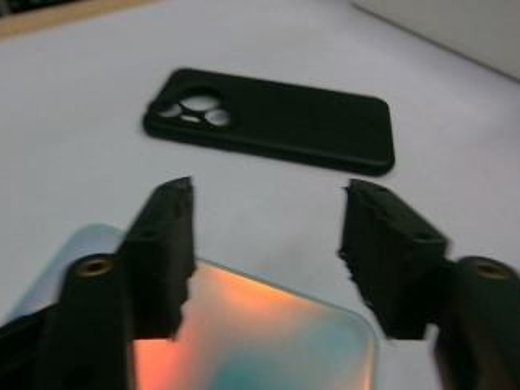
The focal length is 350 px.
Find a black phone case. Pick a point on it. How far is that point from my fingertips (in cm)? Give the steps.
Where the fingertips would meet: pixel (267, 219), depth ≈ 11.4 cm
Black phone case: pixel (304, 125), depth ≈ 23.4 cm
Ahead = object depth - fingertip depth = 23.4 - 11.4 = 12.0 cm
Right of the fingertips ≈ 3.5 cm
Down from the fingertips ≈ -5.4 cm
Straight-line distance = sqrt(ahead^2 + right^2 + down^2) = sqrt(12.0^2 + 3.5^2 + (-5.4)^2) = 13.6 cm
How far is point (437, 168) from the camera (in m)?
0.226
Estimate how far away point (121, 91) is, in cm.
26.7
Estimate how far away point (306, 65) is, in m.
0.303
